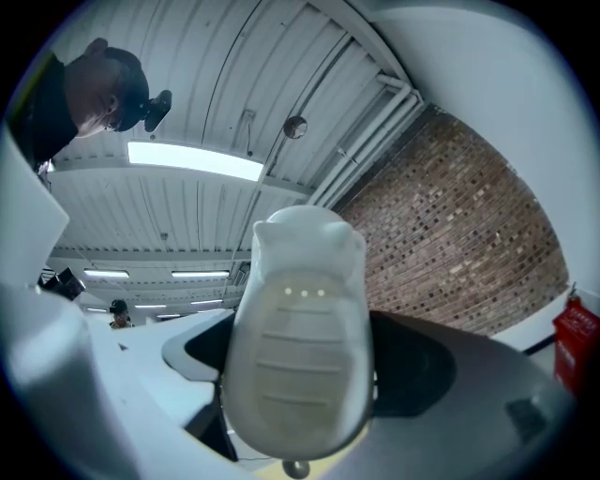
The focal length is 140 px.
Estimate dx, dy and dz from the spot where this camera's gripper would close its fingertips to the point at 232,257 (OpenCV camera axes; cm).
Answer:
(-136.1, 25.8, 251.5)

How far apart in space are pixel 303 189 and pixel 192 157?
1.369 metres

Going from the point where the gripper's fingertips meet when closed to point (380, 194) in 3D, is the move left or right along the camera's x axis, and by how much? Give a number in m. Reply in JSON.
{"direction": "right", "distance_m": 0.899}

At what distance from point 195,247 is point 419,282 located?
336.9 centimetres

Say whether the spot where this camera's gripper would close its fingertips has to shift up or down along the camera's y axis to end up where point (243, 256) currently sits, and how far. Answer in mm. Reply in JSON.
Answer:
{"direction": "down", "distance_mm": 261}

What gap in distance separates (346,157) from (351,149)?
0.100 metres

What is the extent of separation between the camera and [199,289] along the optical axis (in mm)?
3511

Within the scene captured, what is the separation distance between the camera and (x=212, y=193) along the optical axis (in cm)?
155.9

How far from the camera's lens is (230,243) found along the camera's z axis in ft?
8.466

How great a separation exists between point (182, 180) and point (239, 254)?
1859 mm

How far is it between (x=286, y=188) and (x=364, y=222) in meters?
1.048

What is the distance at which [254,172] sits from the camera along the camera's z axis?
3.884 ft

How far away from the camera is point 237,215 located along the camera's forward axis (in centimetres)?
203.3

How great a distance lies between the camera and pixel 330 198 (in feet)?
5.924

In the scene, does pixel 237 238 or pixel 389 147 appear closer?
pixel 389 147

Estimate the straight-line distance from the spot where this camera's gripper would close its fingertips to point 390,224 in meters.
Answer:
1.593

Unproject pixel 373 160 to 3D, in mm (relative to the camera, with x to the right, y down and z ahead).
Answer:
(863, -976, 1456)

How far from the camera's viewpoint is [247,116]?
0.983 metres

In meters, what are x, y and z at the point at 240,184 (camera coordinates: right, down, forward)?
(-0.679, -0.636, 1.422)

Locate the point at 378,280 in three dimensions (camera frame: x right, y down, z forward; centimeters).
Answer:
(86.1, 44.2, 144.8)

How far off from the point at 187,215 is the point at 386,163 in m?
2.673

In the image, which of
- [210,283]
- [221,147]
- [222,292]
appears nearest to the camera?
[221,147]

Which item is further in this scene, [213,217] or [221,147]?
[213,217]

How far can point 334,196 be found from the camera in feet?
5.917

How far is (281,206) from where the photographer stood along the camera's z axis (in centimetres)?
221.5

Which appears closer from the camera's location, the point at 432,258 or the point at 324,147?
the point at 432,258

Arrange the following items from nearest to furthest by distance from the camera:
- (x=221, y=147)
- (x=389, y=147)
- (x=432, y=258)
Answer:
1. (x=432, y=258)
2. (x=221, y=147)
3. (x=389, y=147)
